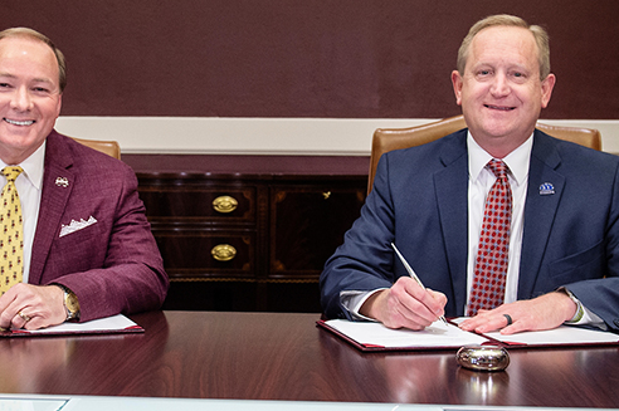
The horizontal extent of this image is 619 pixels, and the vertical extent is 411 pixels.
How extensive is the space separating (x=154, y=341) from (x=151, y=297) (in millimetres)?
398

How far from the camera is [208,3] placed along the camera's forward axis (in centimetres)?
402

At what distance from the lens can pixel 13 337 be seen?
4.18 ft

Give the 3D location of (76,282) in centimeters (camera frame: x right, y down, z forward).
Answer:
(-48, 16, 149)

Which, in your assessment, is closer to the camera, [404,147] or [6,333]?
[6,333]

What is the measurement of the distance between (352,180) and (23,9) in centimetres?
204

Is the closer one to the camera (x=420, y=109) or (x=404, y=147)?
(x=404, y=147)

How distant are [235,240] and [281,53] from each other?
1.19 metres

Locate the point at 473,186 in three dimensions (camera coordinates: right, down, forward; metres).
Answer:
(0.44, -0.05, 2.09)

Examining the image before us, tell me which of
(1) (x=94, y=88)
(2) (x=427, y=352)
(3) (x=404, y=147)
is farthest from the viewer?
(1) (x=94, y=88)

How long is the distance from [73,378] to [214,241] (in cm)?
240

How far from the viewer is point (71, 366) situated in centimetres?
108

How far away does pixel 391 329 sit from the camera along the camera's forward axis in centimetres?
144

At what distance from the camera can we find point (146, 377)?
1.03 meters

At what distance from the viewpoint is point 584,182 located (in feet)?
6.70

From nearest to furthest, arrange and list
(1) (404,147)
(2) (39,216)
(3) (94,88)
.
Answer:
(2) (39,216) → (1) (404,147) → (3) (94,88)

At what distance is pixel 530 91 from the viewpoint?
6.84ft

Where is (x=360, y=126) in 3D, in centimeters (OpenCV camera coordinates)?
(27, -42, 408)

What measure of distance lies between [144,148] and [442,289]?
237cm

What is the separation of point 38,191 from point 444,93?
8.65 ft

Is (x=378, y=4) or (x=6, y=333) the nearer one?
(x=6, y=333)

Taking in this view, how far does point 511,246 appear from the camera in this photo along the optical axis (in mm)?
2071

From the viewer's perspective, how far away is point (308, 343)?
1.31 metres
